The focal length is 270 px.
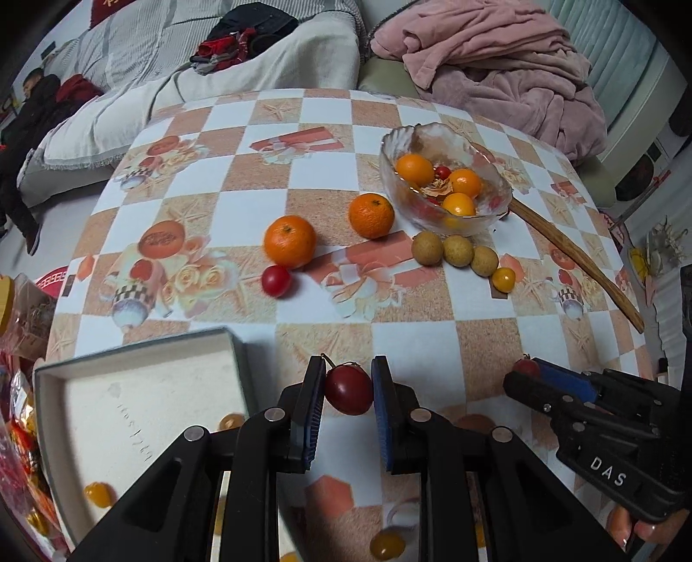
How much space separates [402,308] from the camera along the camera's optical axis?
193mm

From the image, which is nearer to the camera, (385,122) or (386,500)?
(386,500)

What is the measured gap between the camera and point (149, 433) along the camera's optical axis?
5.00 inches

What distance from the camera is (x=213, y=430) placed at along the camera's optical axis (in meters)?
0.14

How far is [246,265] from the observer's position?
0.633ft

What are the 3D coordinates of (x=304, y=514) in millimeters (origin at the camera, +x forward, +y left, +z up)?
(126, 28, -140)

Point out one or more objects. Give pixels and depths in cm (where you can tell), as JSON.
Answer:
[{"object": "yellow tomato", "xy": [503, 279], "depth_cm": 19.7}, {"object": "dark red cherry tomato", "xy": [348, 389], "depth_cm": 10.6}, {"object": "glass bowl", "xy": [489, 173]}, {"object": "grey-rimmed white tray", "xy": [130, 402], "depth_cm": 13.3}]

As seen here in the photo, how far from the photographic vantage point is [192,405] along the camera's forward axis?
0.14m

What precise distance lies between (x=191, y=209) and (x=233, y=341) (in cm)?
15.1

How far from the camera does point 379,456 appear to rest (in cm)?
14.8

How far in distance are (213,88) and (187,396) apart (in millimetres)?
801

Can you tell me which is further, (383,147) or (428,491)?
(383,147)

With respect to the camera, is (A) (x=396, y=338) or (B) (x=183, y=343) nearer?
(B) (x=183, y=343)

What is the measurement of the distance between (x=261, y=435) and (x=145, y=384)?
14.1cm

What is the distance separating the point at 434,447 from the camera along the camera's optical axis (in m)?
0.06

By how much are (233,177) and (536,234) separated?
33.7 centimetres

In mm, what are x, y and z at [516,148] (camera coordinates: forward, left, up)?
(323, -274, 240)

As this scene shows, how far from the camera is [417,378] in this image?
0.17m
